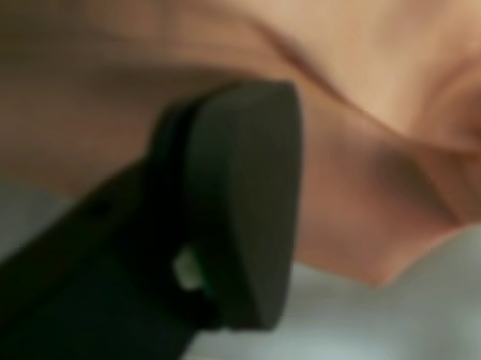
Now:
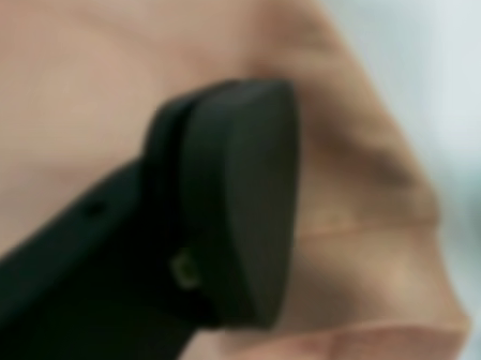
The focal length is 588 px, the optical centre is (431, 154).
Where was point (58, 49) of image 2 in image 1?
out of view
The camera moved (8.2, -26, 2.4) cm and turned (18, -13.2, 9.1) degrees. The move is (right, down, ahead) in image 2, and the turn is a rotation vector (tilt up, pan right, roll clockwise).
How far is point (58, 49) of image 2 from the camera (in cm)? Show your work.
Same point in image 1: out of view, so can't triangulate
Depth ≈ 12.3 cm
